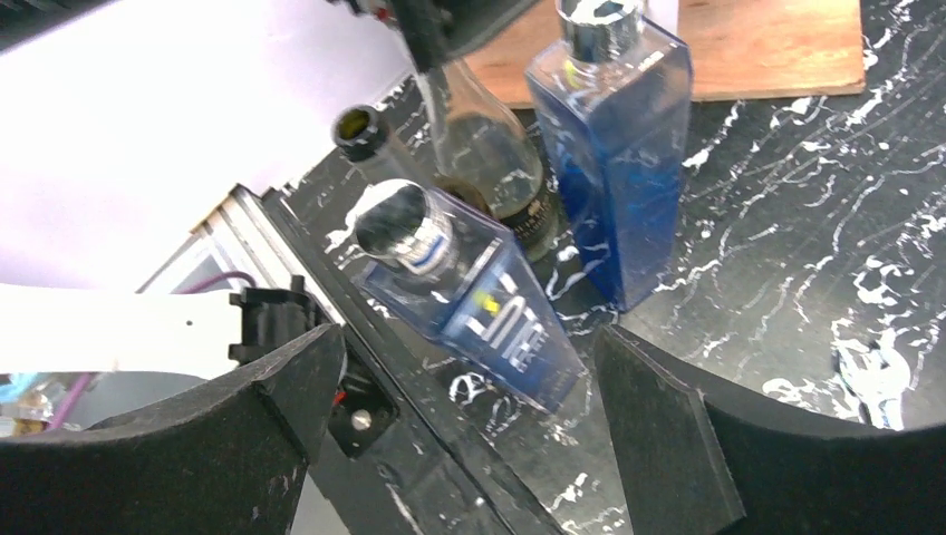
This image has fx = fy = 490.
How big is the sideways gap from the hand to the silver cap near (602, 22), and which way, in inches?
It comes to 2.4 in to the right.
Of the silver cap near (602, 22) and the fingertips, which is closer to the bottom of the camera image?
The fingertips are nearer the bottom of the camera image than the silver cap near (602, 22).
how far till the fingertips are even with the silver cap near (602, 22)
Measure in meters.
I'd say 0.115 m.
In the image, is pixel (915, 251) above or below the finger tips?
Pixel (915, 251) appears above the finger tips in the image.
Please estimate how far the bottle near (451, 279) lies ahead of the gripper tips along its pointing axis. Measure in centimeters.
Around 4.4 cm to go.
